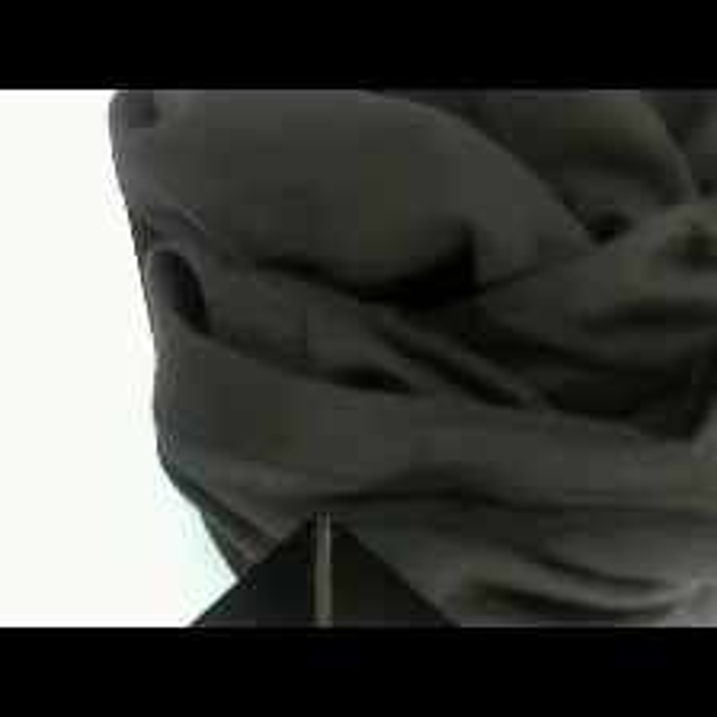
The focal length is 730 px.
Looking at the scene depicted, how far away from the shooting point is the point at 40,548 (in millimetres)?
307

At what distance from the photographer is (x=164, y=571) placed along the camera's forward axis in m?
0.31

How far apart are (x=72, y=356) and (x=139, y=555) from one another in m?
0.09

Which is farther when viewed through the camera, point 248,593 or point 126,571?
point 126,571

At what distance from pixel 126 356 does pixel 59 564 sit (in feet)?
0.32

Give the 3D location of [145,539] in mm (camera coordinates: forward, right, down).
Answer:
(306, -69, 59)

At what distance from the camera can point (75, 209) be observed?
10.38 inches

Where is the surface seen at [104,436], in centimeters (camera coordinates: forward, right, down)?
(29.1, -8.2, 1.5)

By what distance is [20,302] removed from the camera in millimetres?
274

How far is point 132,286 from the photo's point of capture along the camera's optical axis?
27.2 centimetres

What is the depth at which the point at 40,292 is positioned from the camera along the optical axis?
273 millimetres

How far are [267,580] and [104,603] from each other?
0.634 ft

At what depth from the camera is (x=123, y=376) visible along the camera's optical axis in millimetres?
284

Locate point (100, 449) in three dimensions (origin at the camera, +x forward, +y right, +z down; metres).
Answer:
(0.293, -0.084, 0.021)

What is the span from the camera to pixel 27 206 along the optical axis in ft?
0.86

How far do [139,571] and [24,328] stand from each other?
11.1 centimetres

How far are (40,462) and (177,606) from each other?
0.278ft

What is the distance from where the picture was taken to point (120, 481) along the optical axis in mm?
297

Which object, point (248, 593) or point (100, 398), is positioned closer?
point (248, 593)

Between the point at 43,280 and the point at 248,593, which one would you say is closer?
the point at 248,593
